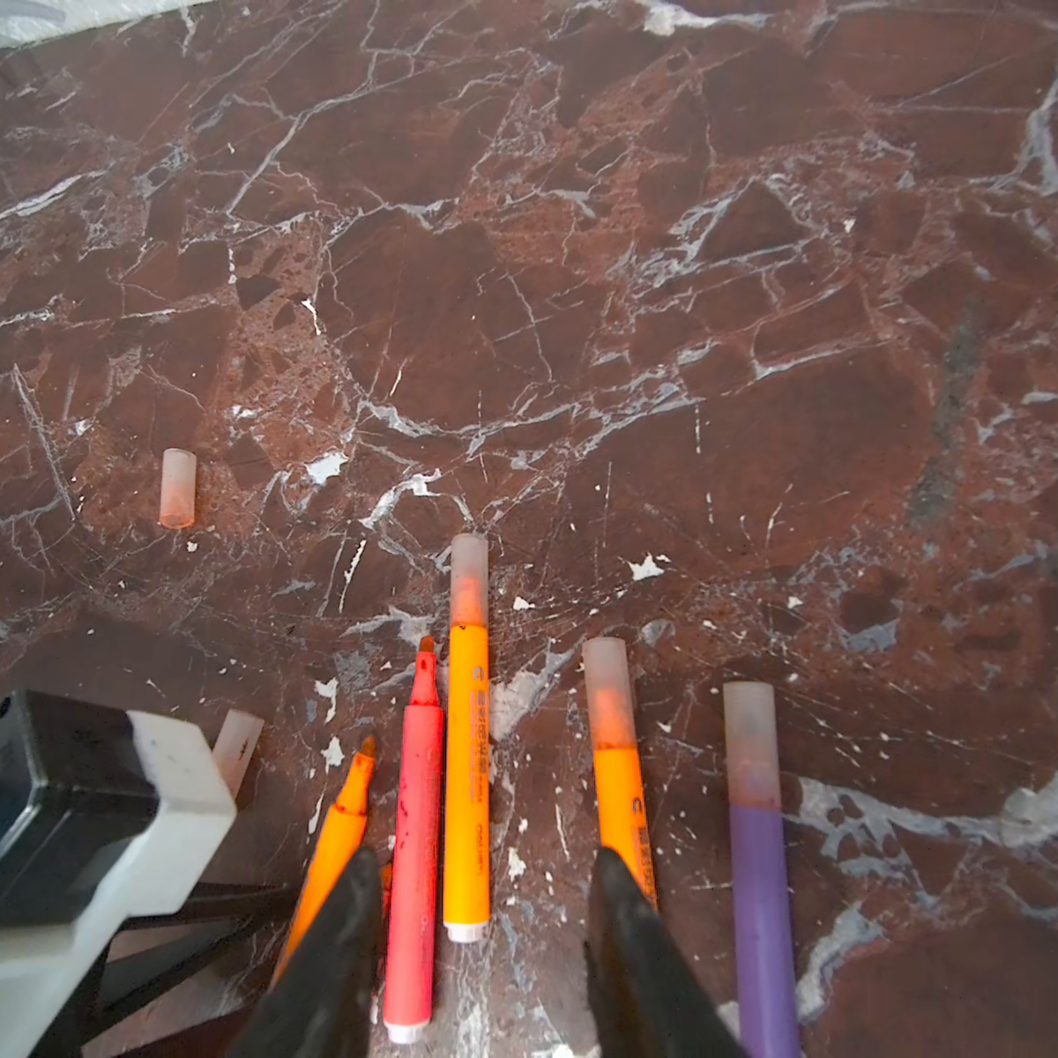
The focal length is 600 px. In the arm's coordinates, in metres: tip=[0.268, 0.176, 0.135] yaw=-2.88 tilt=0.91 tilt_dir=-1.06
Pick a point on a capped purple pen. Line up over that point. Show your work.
Capped purple pen: at (761, 897)
Spot straight below the gripper: (581, 836)
Error right in the image ~ 0.054 m
Error up in the image ~ -0.015 m
Image right, in the arm's axes = (cos(yaw), sin(yaw)) = (cos(-2.88), sin(-2.88)) = (-0.966, -0.259)
Image up, in the arm's axes = (-sin(yaw), cos(yaw)) = (0.259, -0.966)
Move = error right * image right + error up * image up = 0.054 * (-0.966, -0.259) + (-0.015) * (0.259, -0.966) = (-0.056, 0.001) m
Goal = tip + move = (0.268, 0.176) + (-0.056, 0.001) = (0.212, 0.177) m
Length of the move = sqrt((-0.056)**2 + 0.001**2) = 0.056 m
Lined up already (within 0.02 m)? 0.056 >= 0.02, so no
